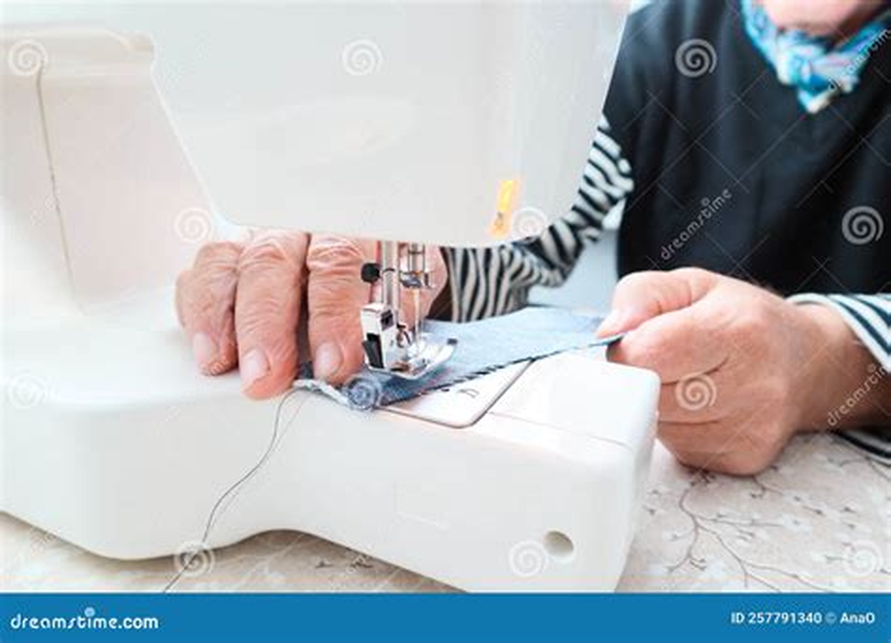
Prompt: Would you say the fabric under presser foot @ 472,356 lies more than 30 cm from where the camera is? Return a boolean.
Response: True

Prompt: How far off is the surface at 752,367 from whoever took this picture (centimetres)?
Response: Approximately 39.0 cm.

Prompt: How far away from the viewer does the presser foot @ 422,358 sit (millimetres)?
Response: Estimated at 351 mm.

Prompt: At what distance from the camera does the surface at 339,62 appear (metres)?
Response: Somewhere near 0.278 m.

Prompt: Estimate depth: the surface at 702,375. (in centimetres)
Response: About 38.8 cm.

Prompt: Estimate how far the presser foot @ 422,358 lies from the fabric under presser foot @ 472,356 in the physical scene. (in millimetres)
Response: It's about 21 mm.

